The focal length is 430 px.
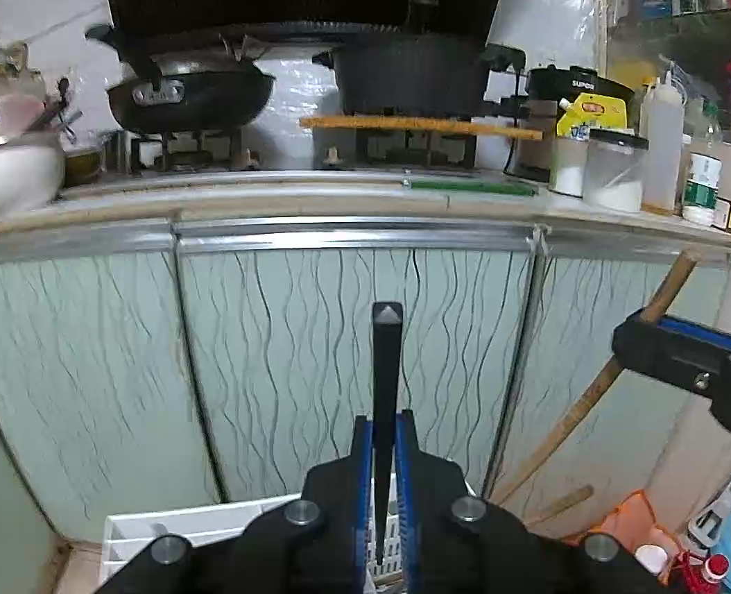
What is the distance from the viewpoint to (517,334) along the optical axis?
0.56m

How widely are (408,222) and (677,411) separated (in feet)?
2.18

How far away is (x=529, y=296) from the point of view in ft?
1.75

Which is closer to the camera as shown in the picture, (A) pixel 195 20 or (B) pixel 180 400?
(B) pixel 180 400

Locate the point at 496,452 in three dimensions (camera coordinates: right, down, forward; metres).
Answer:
(0.209, 0.246, 0.629)

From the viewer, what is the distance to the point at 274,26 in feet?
2.72

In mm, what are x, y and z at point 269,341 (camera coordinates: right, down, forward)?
(-123, 56, 534)

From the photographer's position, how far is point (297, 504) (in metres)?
0.08

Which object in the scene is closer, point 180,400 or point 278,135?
point 180,400

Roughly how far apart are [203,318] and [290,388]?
0.15 m

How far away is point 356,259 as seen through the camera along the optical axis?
505 millimetres

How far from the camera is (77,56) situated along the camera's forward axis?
2.667 feet

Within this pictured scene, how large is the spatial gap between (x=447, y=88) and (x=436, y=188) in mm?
245

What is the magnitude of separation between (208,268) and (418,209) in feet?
0.85

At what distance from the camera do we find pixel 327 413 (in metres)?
0.58

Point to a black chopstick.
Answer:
[385,367]

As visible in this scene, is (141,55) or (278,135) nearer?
(141,55)

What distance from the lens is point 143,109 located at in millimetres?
582
